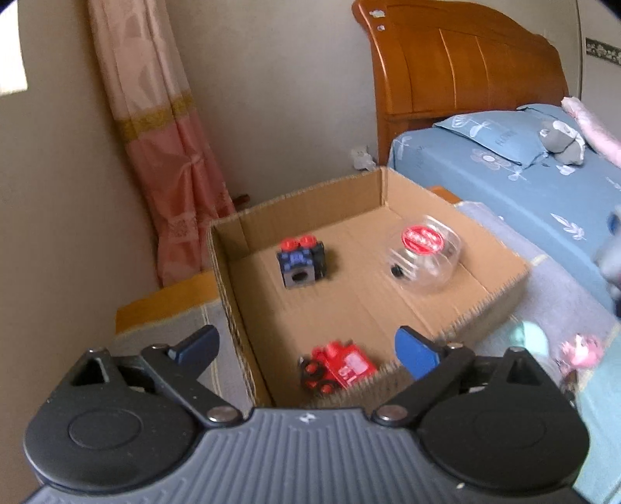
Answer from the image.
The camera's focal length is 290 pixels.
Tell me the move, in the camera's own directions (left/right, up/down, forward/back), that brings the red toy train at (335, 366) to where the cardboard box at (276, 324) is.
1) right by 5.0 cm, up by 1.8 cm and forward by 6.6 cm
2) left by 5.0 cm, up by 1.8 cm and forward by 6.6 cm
2
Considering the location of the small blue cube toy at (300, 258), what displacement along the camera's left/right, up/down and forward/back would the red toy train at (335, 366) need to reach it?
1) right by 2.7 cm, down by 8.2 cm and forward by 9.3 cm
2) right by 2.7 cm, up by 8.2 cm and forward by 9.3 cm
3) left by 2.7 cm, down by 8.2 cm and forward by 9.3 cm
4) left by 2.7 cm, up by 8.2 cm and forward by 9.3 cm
4
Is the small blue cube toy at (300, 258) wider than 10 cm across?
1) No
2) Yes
1
